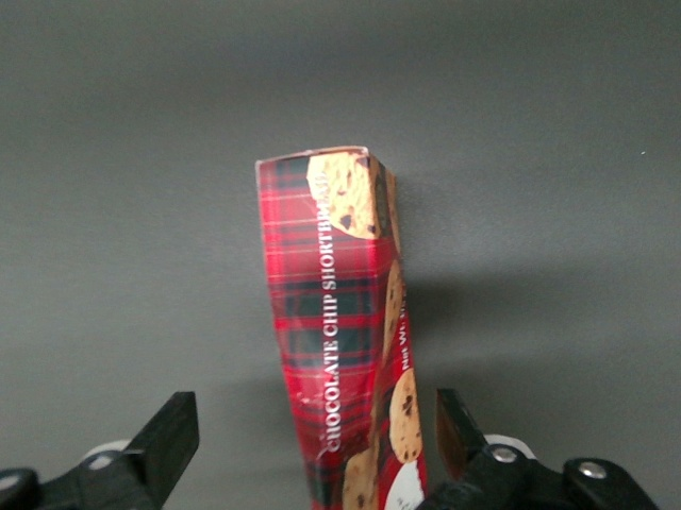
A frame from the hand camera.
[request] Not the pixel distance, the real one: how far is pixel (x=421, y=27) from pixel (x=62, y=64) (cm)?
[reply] 22.9
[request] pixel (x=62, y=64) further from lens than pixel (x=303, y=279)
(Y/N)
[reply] Y
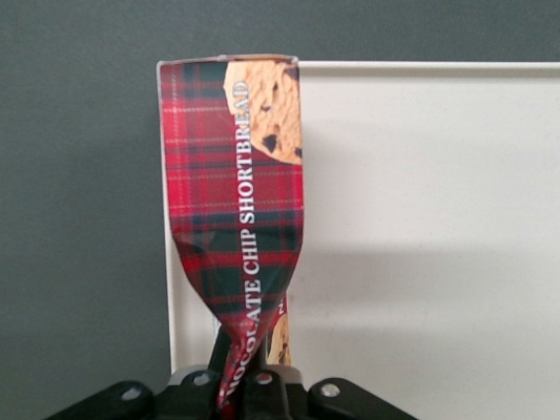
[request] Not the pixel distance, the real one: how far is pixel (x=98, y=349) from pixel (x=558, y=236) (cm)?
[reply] 29.5
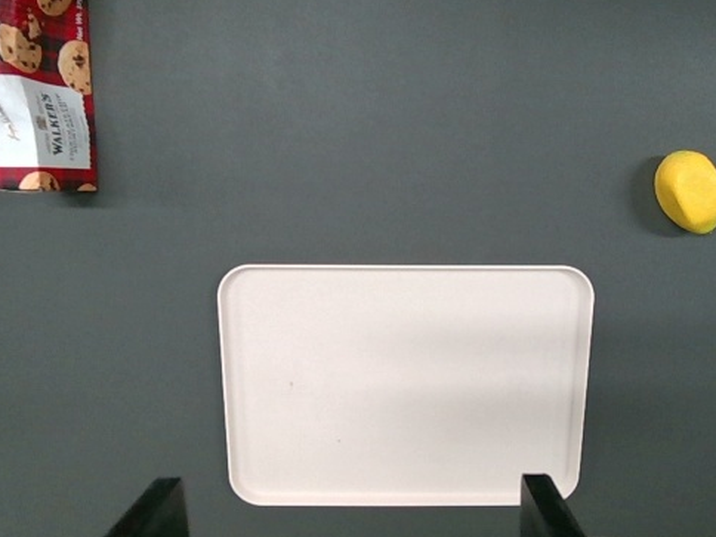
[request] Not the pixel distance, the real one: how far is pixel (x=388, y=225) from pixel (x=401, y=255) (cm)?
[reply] 3.2
